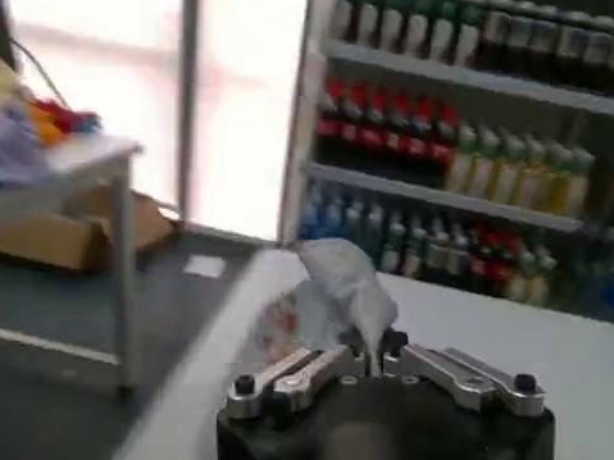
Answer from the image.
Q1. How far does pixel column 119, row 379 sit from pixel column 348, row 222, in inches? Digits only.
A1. 34

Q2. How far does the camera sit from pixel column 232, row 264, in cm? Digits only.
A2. 208

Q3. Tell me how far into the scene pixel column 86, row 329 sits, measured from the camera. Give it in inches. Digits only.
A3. 61

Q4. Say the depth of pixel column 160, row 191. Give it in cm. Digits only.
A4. 220

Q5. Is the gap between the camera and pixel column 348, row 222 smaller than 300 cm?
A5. yes

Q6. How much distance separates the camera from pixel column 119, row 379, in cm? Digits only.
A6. 134

